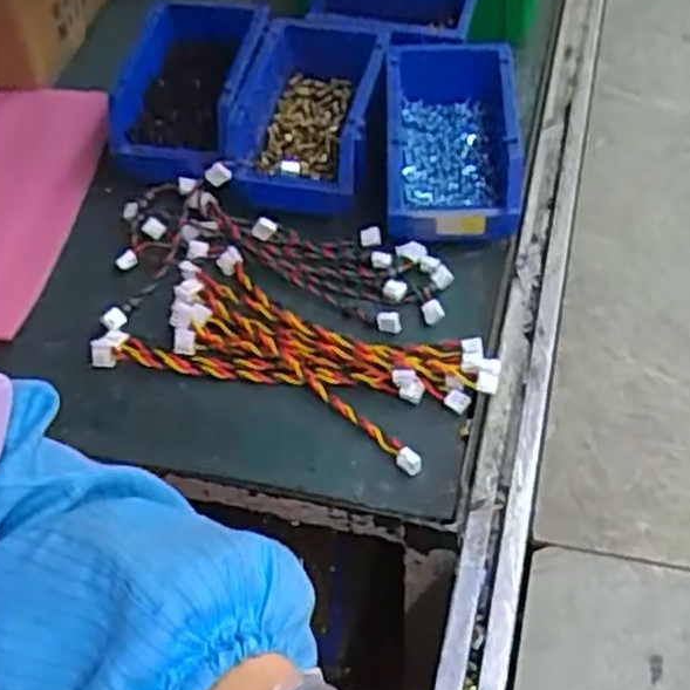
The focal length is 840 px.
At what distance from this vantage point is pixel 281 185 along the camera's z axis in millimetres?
685

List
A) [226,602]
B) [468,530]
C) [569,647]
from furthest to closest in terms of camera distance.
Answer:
[468,530] → [569,647] → [226,602]

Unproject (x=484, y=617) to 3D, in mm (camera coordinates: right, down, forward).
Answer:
(86, 169, 507)

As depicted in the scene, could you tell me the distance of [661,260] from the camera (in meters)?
0.68

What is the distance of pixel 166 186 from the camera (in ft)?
2.35

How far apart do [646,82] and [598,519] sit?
1.624 feet

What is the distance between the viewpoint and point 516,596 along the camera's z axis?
508 mm

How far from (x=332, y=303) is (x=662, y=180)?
0.33 meters

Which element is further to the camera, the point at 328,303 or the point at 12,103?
the point at 12,103

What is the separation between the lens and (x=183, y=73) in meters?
0.82

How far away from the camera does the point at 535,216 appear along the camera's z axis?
722 mm

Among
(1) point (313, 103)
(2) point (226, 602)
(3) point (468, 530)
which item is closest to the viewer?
(2) point (226, 602)

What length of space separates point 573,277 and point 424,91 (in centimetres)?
20.3

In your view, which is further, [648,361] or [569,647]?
[648,361]

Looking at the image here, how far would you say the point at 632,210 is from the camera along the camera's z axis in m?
0.73

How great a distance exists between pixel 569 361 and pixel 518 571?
17.8cm

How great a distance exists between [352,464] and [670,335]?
0.27 meters

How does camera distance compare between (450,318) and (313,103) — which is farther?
(313,103)

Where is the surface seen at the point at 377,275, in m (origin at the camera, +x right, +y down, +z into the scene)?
(0.026, -0.052, 0.647)

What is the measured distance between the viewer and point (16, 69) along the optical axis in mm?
812

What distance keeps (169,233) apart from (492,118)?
0.956ft

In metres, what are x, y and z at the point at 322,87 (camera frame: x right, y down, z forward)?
(-0.018, -0.227, 0.773)

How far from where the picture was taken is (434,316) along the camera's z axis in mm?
627
